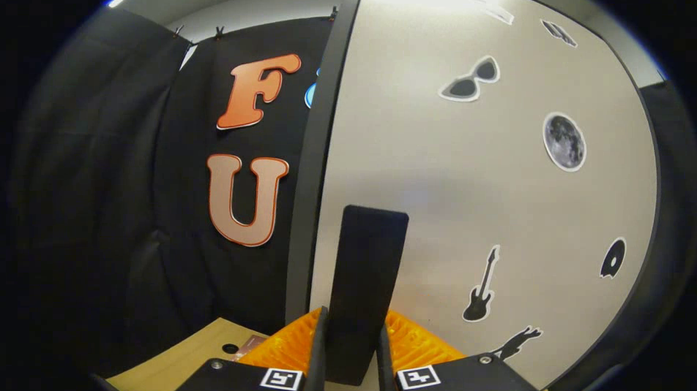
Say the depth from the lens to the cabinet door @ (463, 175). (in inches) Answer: 5
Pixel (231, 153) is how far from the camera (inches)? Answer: 24
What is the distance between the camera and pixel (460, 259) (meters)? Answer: 0.13
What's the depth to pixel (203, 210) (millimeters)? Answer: 633
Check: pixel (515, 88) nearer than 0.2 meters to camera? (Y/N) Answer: Y
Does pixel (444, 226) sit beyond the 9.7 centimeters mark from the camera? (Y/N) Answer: Y
